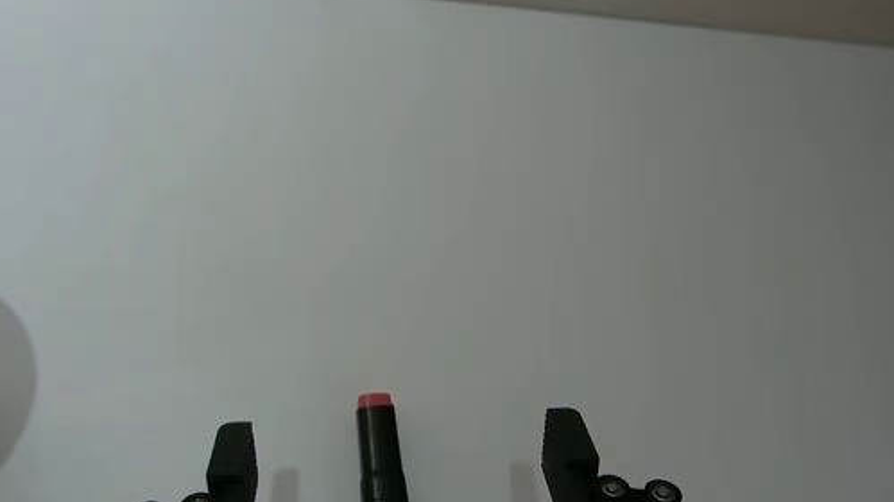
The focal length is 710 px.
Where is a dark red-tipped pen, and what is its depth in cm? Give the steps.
Pixel: (384, 490)
Opposite edges: (361, 492), (405, 486)
Size in pixels = √((405 - 361)² + (492 - 486)²) = 44 px
True size ≈ 1.5 cm
Distance = focal length · true size / size in pixels = 710 · 1.5 / 44 = 24.2 cm
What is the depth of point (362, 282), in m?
0.299
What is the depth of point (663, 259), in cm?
33.2
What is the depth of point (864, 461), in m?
0.294
